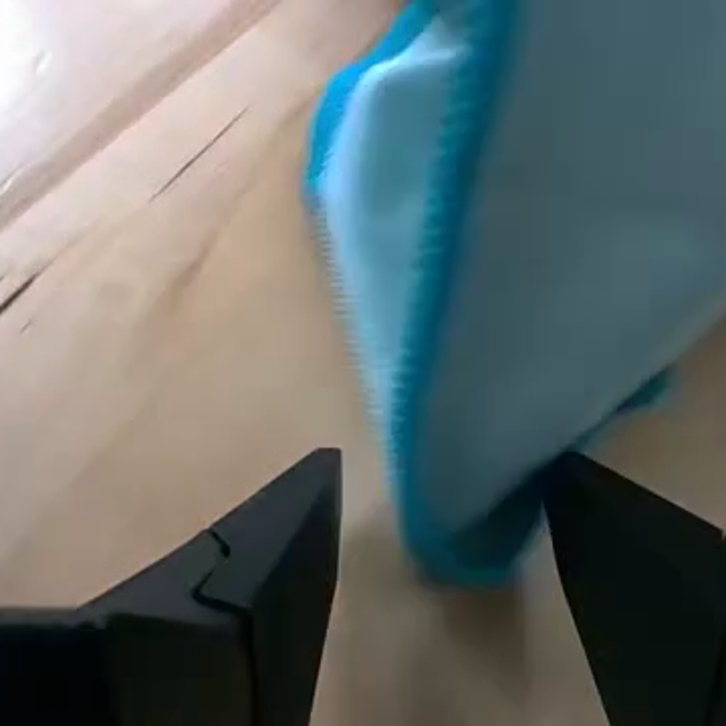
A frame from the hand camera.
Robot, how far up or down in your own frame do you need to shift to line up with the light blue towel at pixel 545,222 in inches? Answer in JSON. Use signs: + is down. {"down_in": -1.8}
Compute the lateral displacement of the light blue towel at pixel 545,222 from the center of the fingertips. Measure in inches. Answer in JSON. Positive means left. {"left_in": -0.3}
